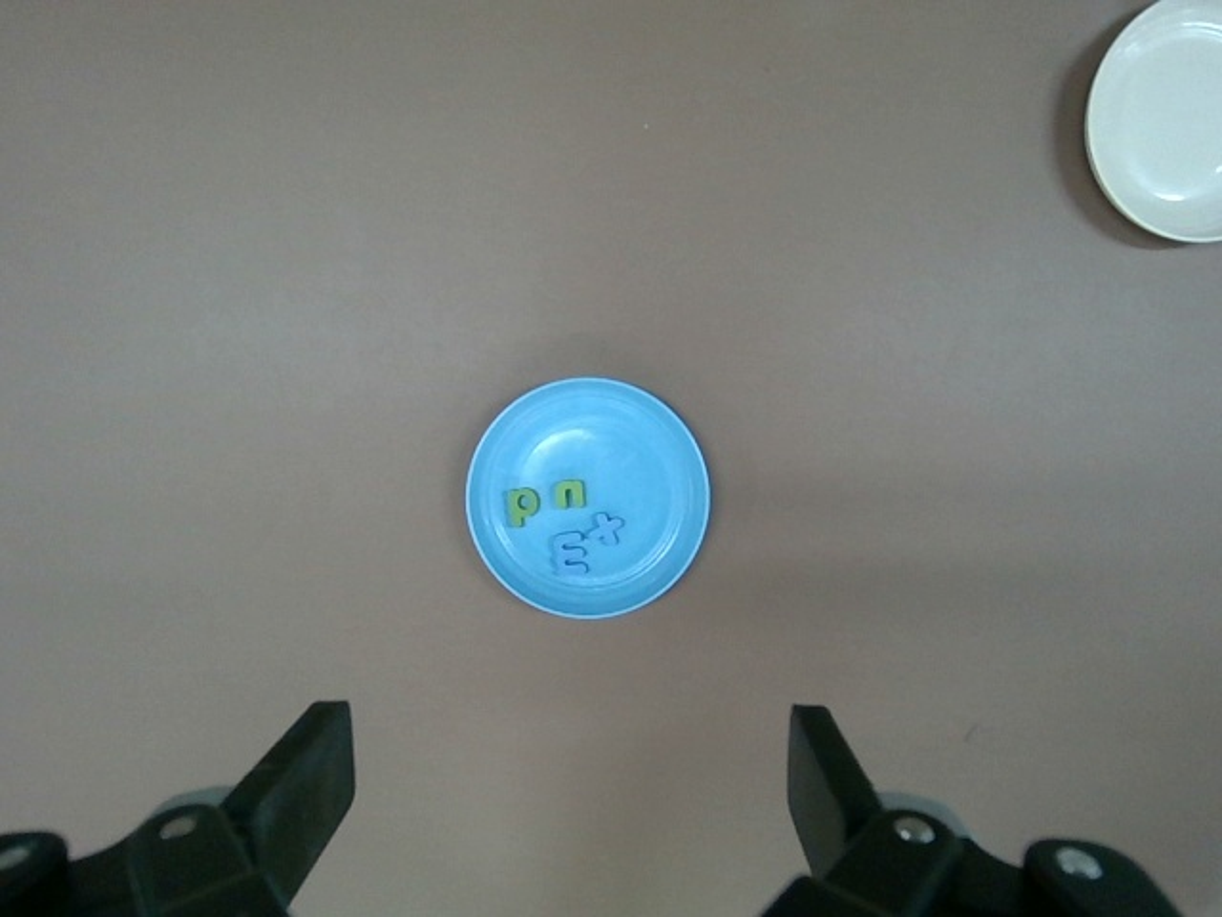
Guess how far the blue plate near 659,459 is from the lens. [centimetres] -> 62.7cm
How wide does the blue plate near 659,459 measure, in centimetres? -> 20.2cm
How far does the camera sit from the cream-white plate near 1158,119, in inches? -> 24.4in
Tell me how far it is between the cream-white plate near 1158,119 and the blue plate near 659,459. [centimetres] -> 50.9cm
